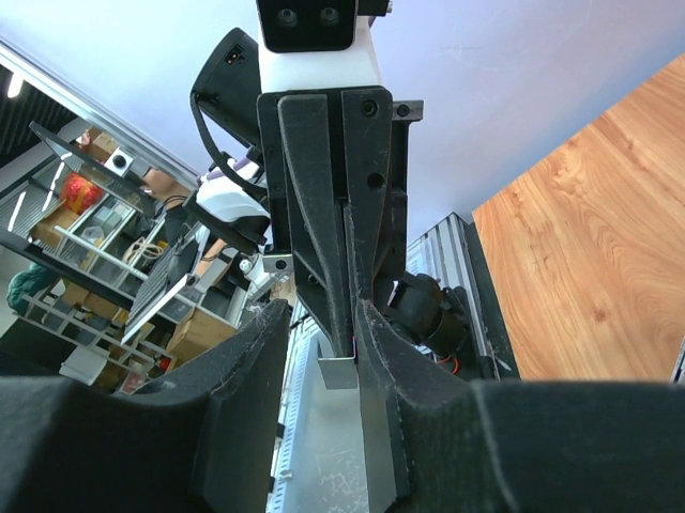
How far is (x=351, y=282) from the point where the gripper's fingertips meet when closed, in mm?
23

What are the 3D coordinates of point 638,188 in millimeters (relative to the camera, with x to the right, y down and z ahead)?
(391, -85, 538)

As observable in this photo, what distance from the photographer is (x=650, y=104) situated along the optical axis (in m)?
0.602

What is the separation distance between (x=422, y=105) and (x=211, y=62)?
0.131 meters

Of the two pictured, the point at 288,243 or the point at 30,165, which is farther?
the point at 30,165

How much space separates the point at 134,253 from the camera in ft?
12.832

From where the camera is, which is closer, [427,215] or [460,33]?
[460,33]

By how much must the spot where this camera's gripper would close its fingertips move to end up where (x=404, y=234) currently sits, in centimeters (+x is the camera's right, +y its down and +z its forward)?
(4.0, -3.0, 6.9)

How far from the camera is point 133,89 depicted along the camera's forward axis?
741 millimetres

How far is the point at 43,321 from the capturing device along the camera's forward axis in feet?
13.773

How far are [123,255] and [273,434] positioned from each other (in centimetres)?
444.5

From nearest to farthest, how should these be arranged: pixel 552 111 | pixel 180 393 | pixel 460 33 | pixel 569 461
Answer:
pixel 569 461 < pixel 180 393 < pixel 460 33 < pixel 552 111

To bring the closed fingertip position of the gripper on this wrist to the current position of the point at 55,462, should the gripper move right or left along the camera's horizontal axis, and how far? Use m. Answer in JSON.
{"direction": "left", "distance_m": 0.016}

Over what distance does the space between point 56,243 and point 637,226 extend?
4.656 m

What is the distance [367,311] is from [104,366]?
16.880ft

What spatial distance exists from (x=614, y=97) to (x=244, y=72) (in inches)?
26.51

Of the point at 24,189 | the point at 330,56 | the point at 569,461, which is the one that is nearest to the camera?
the point at 569,461

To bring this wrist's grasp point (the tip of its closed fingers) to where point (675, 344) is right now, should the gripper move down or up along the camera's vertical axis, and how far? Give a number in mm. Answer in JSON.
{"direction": "down", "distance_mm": 69}

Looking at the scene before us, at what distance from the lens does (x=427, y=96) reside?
0.714 meters

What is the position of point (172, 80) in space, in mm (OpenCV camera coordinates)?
(-291, -303, 721)

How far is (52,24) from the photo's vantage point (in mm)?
684

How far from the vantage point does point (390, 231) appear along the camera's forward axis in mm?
203

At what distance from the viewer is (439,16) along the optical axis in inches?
24.96

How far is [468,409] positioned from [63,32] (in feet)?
2.935

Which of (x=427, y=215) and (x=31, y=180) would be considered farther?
(x=31, y=180)

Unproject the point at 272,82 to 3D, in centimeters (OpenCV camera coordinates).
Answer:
(-3.1, -7.9, 19.1)

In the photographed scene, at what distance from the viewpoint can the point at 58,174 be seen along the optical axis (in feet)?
13.672
